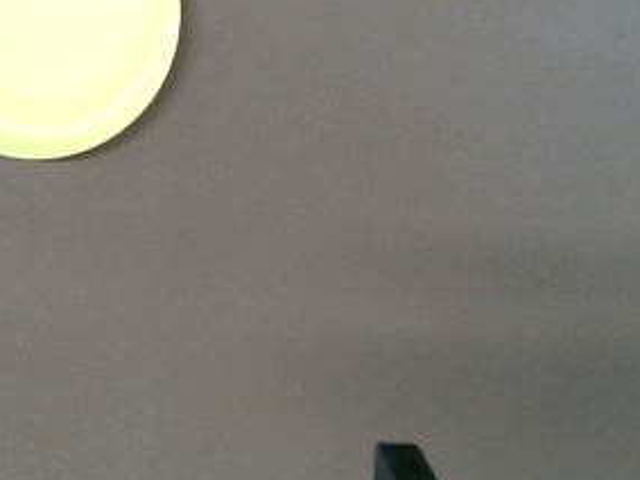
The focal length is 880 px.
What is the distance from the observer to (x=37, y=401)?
580 millimetres

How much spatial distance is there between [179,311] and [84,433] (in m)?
0.106

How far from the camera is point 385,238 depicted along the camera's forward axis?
1.913ft

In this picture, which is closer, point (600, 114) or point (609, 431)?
point (600, 114)

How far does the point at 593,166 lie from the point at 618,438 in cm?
18.1

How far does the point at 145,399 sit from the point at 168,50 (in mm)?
231

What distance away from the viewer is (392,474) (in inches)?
5.69

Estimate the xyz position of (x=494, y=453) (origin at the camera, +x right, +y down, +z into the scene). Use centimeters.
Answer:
(11.1, 13.9, 61.9)

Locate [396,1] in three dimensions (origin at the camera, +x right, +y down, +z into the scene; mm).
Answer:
(48, -151, 554)

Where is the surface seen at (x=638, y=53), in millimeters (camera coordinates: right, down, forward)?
(199, -119, 577)

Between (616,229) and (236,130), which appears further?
(616,229)

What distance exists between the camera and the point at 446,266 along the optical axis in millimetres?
591

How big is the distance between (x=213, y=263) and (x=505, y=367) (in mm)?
203

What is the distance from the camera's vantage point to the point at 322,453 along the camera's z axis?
60.6cm

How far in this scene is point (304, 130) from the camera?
564mm

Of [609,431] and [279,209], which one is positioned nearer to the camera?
[279,209]

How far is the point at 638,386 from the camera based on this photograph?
0.620 m

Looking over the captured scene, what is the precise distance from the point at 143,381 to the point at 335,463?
0.139m

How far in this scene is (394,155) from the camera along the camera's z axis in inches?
22.56

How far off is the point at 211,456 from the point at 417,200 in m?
0.218

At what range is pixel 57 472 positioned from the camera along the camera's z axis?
1.937 ft
